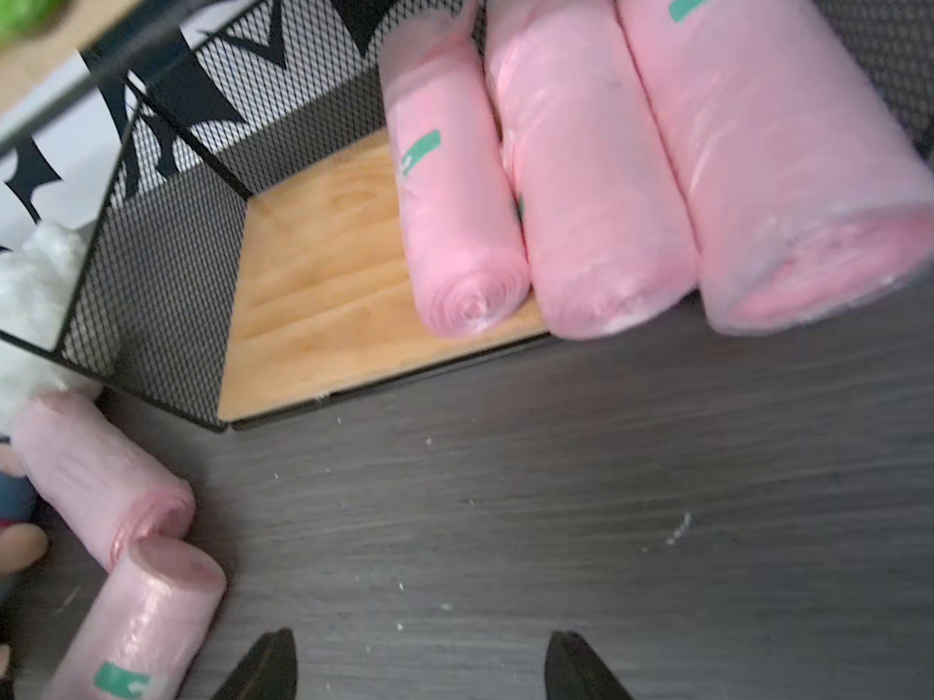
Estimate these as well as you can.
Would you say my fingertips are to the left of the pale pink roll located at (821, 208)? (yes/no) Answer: Yes.
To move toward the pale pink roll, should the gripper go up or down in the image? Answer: Up.
